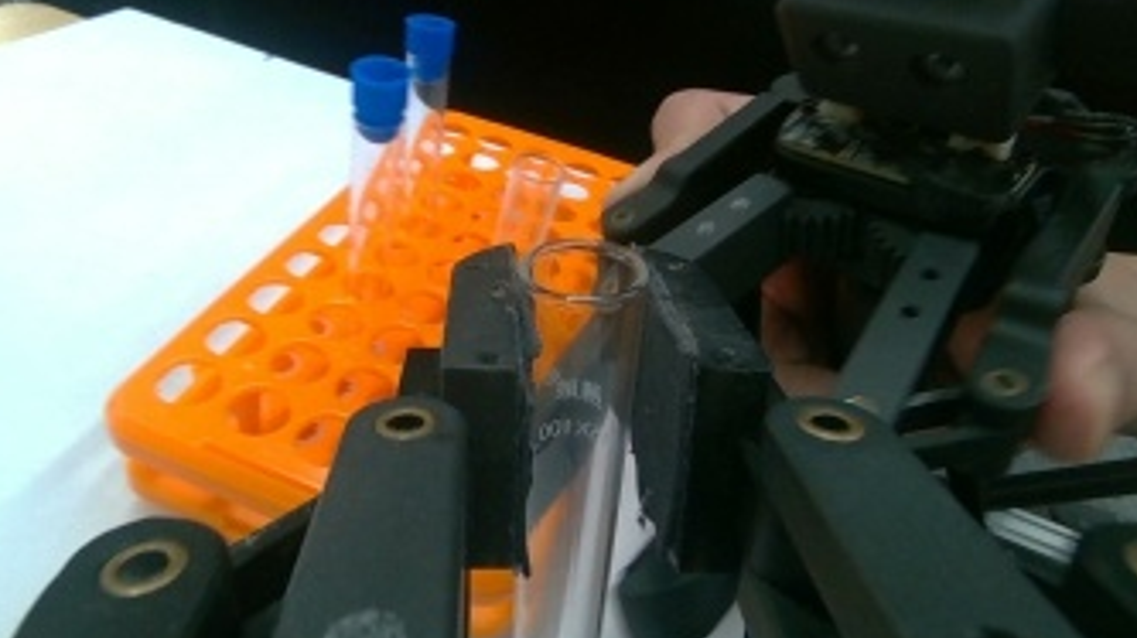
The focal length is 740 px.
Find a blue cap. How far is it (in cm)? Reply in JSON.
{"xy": [377, 69], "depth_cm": 20.4}
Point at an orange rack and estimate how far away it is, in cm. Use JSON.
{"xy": [240, 397], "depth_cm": 21.1}
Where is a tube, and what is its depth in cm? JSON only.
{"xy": [571, 380], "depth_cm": 9.0}
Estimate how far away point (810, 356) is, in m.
0.192
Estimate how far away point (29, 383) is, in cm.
26.2
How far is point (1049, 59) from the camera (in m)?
0.133
